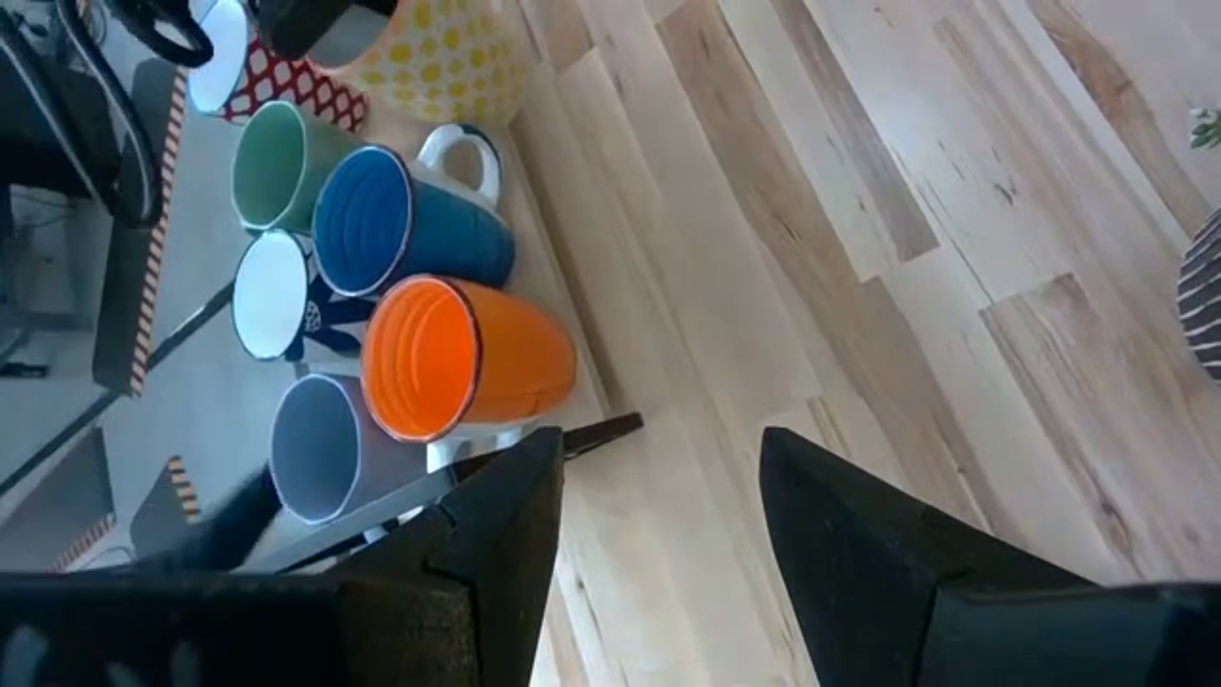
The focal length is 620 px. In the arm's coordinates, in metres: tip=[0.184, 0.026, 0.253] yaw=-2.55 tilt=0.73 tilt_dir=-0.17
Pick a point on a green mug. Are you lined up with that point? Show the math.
Green mug: pixel (277, 161)
Spot straight below the gripper: (904, 437)
Error right in the image ≈ -0.362 m
Error up in the image ≈ 0.190 m
Image right, in the arm's axes = (cos(yaw), sin(yaw)) = (cos(-2.55), sin(-2.55)) = (-0.830, -0.558)
Image up, in the arm's axes = (-sin(yaw), cos(yaw)) = (0.558, -0.830)
Move = error right × image right + error up × image up = -0.362 × (-0.830, -0.558) + 0.190 × (0.558, -0.830) = (0.406, 0.044) m
New position = tip + move = (0.184, 0.026) + (0.406, 0.044) = (0.590, 0.070) m
Distance to move = √(0.406² + 0.044²) = 0.408 m
Lined up (within 0.02 m)? 0.408 ≥ 0.02, so no
